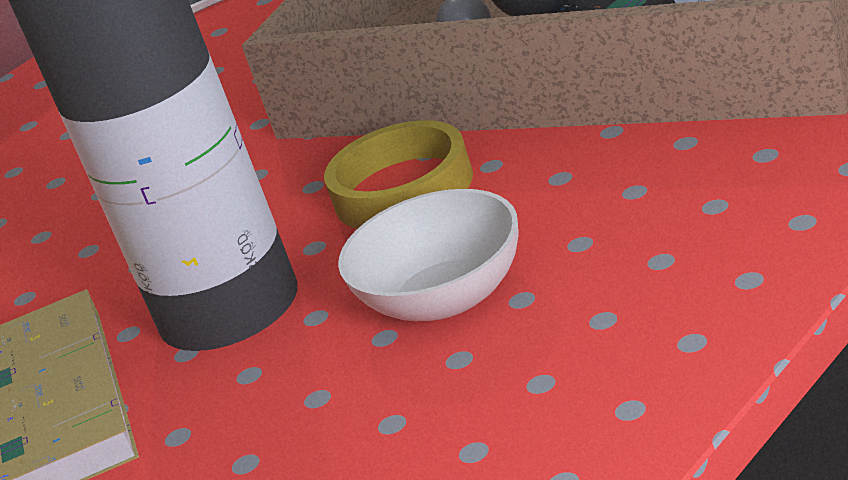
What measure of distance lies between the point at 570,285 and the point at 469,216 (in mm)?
81

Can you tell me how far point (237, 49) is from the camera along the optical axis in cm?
128.6

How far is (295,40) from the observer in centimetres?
107.1

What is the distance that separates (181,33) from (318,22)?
320 millimetres

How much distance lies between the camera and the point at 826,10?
90.8cm

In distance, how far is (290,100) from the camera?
3.615 ft

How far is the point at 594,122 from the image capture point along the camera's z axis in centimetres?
101.5

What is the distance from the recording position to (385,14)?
49.01 inches

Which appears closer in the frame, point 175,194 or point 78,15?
point 78,15

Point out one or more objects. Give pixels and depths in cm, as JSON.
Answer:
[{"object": "bowl", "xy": [431, 254], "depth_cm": 92.4}]

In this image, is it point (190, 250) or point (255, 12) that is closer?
point (190, 250)

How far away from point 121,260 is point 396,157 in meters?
0.19

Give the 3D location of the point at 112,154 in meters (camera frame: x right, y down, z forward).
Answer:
(-0.167, -0.046, 0.855)

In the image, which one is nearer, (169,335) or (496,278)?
(496,278)

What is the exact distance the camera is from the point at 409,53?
3.409ft

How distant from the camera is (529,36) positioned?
1.00 metres

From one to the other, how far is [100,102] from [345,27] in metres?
0.38

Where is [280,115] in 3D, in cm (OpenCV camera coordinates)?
(-10.0, -8.7, 111.4)
